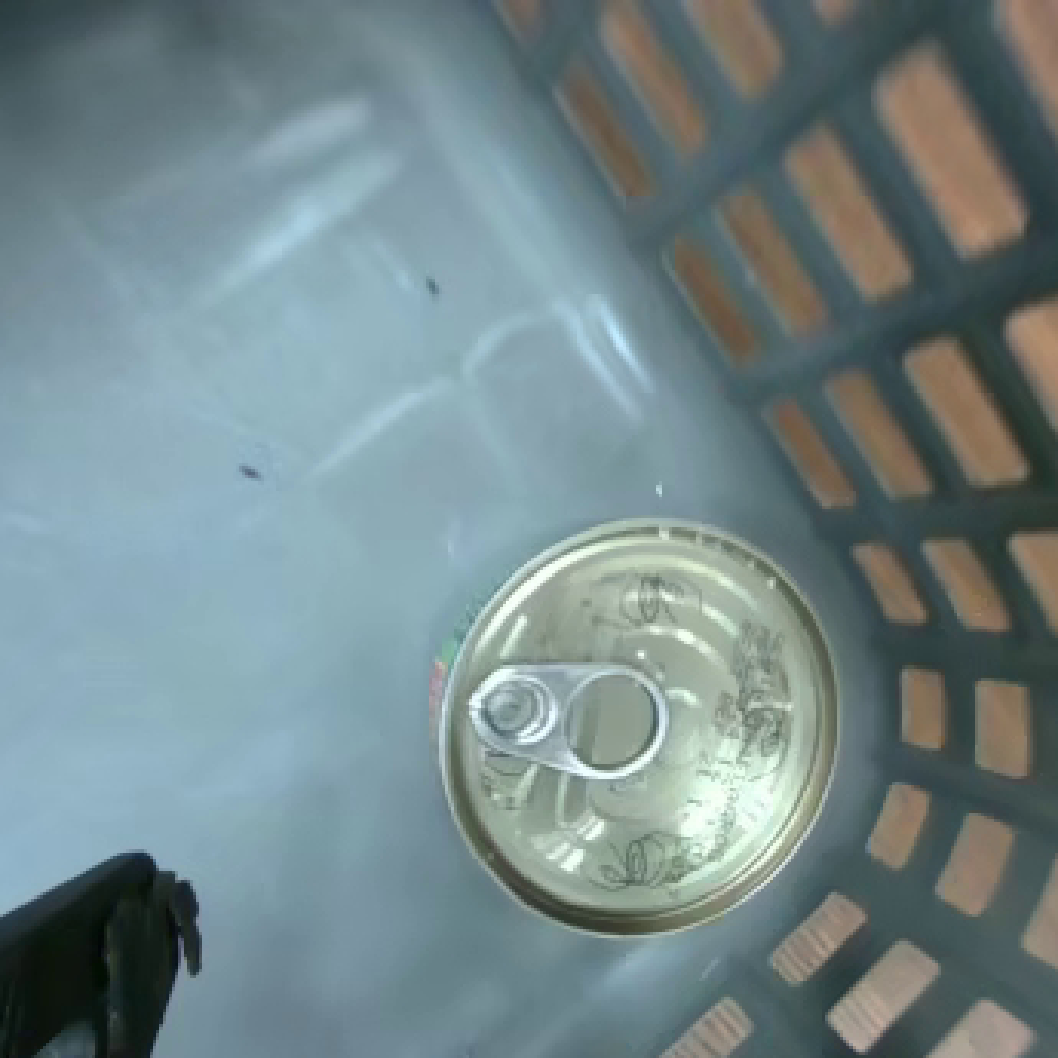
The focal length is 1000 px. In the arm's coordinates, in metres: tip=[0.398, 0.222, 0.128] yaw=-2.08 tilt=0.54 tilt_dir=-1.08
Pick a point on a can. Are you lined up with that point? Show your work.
Can: pixel (636, 679)
Spot straight below the gripper: (497, 715)
Offset right in the picture: about 0.029 m
Offset up in the picture: about 0.006 m
Picture right, in the arm's axes = (cos(yaw), sin(yaw)) = (cos(-2.08), sin(-2.08)) = (-0.487, -0.873)
Picture up, in the arm's axes = (-sin(yaw), cos(yaw)) = (0.873, -0.487)
Move = offset right * picture right + offset up * picture up = 0.029 * (-0.487, -0.873) + 0.006 * (0.873, -0.487) = (-0.009, -0.028) m
Goal = tip + move = (0.398, 0.222) + (-0.009, -0.028) = (0.389, 0.194) m
Distance to move = sqrt((-0.009)^2 + (-0.028)^2) = 0.029 m
Lined up (within 0.02 m)? 0.029 >= 0.02, so no
